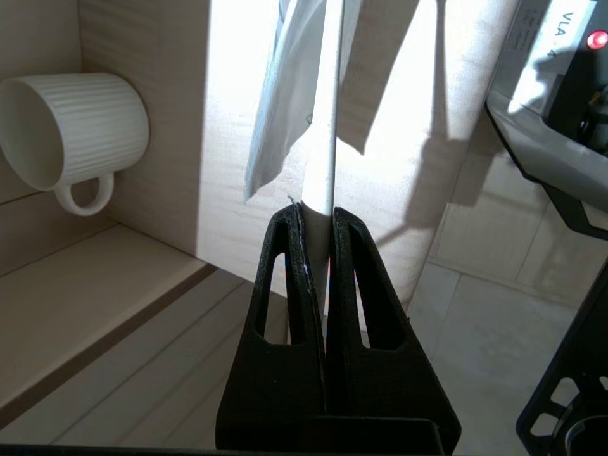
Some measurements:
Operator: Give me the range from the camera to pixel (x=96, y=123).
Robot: 32.4 cm.
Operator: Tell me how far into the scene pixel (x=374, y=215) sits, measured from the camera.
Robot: 32.2 cm.
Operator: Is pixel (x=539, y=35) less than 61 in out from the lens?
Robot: Yes.
